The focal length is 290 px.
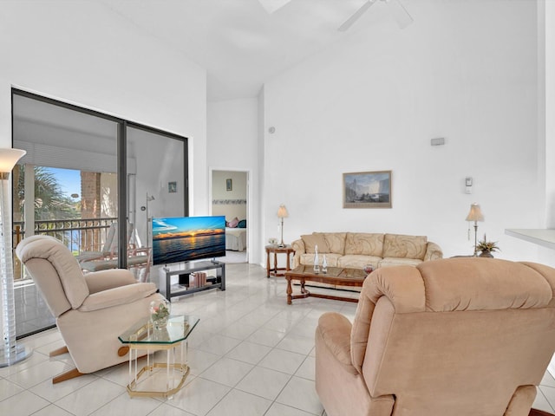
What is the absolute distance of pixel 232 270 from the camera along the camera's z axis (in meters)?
6.03

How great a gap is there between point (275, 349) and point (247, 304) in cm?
133

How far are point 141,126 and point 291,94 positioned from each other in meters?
3.11

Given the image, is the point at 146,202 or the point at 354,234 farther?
the point at 354,234

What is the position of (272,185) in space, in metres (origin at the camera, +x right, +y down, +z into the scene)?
(-0.10, -0.47, 6.25)

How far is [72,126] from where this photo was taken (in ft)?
11.4

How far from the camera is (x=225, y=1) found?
4.00 meters

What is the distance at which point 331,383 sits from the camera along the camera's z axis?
1.66 m

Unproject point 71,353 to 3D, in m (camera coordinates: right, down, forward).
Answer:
(-1.53, 1.08, 2.18)

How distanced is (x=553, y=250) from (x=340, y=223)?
3554 mm

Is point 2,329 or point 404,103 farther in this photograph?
point 404,103

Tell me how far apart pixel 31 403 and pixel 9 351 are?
0.85 metres

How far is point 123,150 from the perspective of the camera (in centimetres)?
407

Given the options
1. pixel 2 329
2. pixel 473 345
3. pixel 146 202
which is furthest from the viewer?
pixel 146 202

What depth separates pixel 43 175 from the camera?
3.21 meters

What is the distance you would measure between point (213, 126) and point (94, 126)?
3258 mm

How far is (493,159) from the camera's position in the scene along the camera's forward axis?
470 centimetres

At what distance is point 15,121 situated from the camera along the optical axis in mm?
2979

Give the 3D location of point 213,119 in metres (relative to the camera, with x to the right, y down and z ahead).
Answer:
(-1.47, -2.05, 6.76)

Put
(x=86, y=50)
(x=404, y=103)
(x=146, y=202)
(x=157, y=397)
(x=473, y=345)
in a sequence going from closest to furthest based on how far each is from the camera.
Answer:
(x=473, y=345) → (x=157, y=397) → (x=86, y=50) → (x=146, y=202) → (x=404, y=103)

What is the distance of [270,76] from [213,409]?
232 inches

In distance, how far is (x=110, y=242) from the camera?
3.90 meters
